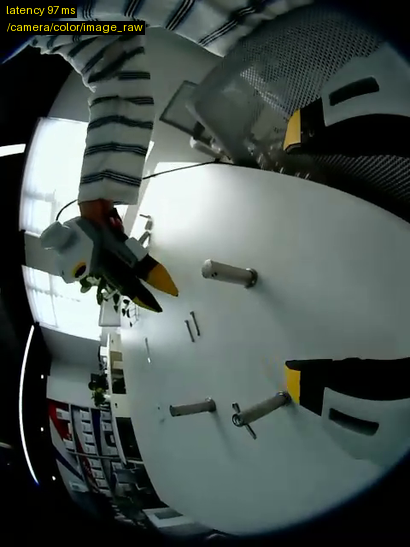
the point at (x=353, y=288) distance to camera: 11.5 centimetres
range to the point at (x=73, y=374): 326.7 centimetres
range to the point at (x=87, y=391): 307.2 centimetres
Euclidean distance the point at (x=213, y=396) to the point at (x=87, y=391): 547.7 centimetres
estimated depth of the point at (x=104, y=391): 214.8 centimetres
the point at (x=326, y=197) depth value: 15.2 centimetres
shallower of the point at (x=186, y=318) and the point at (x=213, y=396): the point at (x=213, y=396)
